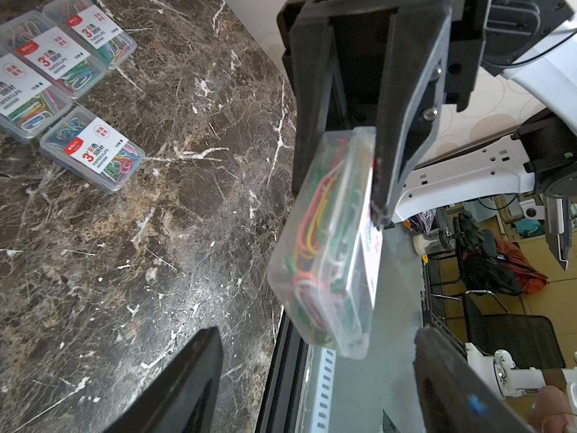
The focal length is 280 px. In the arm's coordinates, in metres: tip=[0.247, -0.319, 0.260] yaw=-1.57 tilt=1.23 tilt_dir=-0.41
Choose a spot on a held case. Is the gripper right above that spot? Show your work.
Held case: pixel (322, 263)
Spot straight below the gripper: (316, 341)
Offset right in the picture ≈ -0.023 m (measured in the arm's xy plane; from this camera angle, the point appears right of the landing spot)
Offset up in the picture ≈ 0.015 m
Picture right, in the arm's axes = (cos(yaw), sin(yaw)) = (cos(-1.57), sin(-1.57)) = (0.001, -1.000)
Picture up, in the arm's axes = (-sin(yaw), cos(yaw)) = (1.000, 0.001)
Move = offset right × picture right + offset up × picture up = -0.023 × (0.001, -1.000) + 0.015 × (1.000, 0.001) = (0.015, 0.023) m
Target = tip + move = (0.247, -0.319) + (0.015, 0.023) = (0.262, -0.296) m
Length of the move = √(0.015² + 0.023²) = 0.027 m
Lined up (within 0.02 m)? 0.027 ≥ 0.02, so no
